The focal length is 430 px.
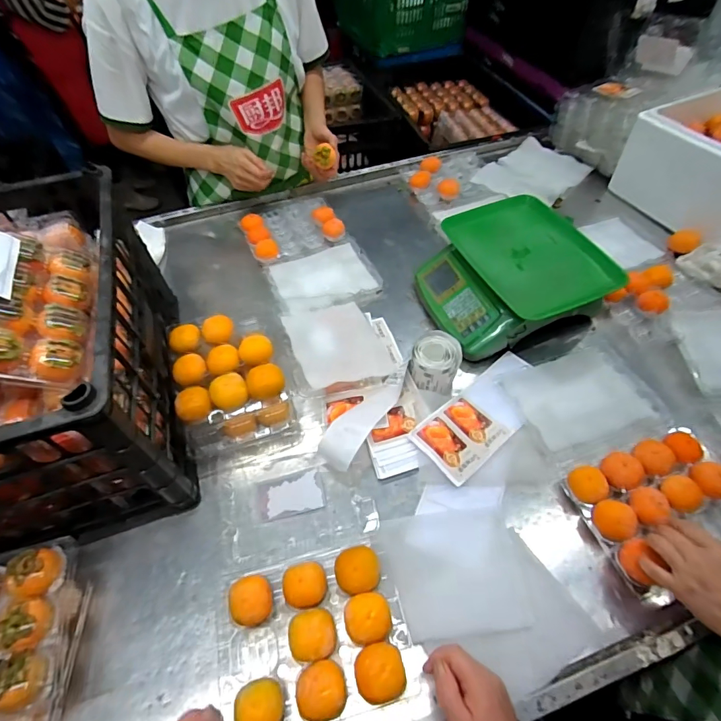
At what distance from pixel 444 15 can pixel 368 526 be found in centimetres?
179.6

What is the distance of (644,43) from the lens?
3.480 feet

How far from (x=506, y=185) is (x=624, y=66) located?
473mm

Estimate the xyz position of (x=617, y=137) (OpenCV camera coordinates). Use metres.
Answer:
(0.627, -0.546, 1.044)

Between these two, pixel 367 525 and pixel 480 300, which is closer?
pixel 367 525

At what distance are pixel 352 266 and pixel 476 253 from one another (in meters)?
0.26

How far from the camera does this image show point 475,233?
0.84 m

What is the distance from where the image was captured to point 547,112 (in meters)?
1.32

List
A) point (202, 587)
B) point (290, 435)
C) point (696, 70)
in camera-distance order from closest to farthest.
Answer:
point (202, 587) < point (290, 435) < point (696, 70)

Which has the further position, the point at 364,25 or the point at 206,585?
the point at 364,25

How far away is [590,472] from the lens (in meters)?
0.60

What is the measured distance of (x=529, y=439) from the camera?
668 mm

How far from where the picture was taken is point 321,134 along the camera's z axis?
3.162ft

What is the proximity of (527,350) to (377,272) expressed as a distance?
0.34 m

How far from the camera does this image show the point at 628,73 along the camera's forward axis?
1.11 metres

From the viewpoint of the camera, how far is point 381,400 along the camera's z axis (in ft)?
2.27

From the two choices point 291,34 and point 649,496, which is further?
point 291,34

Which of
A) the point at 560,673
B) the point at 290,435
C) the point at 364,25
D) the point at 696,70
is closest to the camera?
the point at 560,673

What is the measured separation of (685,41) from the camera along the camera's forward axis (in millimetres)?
1040

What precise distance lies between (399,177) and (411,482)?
0.82 metres

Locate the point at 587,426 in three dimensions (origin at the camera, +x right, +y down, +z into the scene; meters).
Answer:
(0.361, 0.105, 0.680)

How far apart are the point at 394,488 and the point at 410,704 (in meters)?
0.25

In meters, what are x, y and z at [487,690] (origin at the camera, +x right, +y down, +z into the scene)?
(0.127, 0.331, 0.428)
